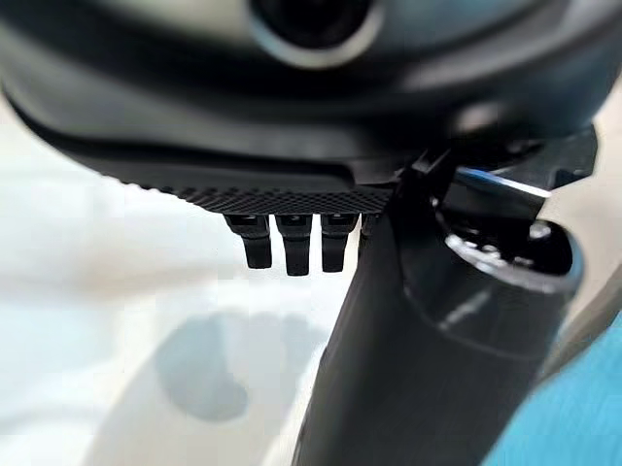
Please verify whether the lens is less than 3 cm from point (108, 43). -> no
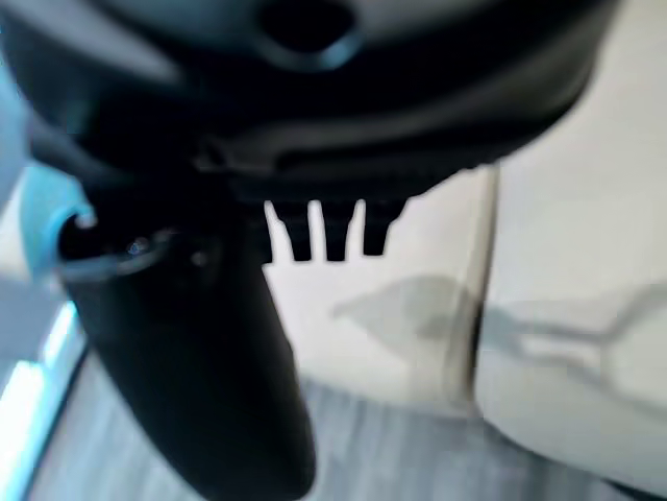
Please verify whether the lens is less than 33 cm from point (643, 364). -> yes
